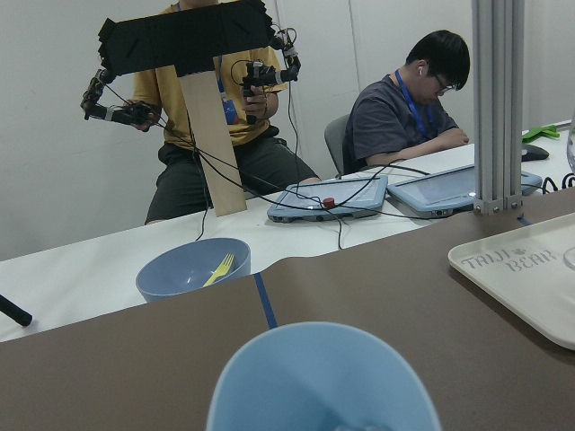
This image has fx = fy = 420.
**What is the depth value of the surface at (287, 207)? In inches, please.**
42.5 in

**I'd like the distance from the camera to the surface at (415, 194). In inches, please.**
39.4 in

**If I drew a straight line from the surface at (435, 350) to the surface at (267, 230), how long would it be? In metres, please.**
0.663 m

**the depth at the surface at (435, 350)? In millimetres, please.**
412 mm

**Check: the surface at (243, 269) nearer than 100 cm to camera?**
yes

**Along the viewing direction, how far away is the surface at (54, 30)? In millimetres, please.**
2046 mm

